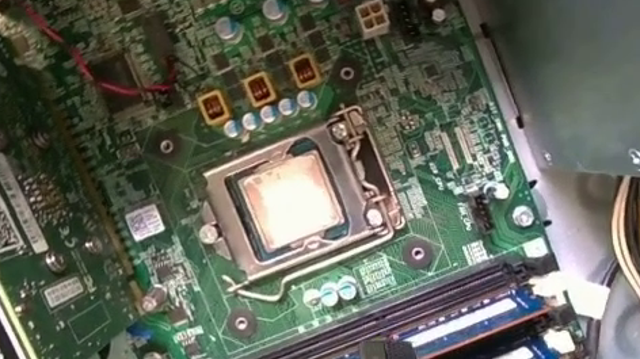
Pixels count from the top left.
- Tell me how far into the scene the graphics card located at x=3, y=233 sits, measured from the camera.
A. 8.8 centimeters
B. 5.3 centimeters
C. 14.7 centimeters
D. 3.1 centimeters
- C
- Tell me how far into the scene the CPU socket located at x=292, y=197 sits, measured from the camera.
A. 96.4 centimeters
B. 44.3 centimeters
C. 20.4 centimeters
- C
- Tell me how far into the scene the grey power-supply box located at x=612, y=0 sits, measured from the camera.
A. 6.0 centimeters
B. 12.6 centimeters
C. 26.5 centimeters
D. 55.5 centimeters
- B
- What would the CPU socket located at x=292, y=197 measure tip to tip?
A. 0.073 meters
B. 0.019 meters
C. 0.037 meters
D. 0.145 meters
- A
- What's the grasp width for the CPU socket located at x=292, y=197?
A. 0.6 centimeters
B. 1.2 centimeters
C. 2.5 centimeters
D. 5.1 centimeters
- D
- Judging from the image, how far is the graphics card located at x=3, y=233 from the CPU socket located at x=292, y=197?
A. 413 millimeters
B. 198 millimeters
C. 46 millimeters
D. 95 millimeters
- D
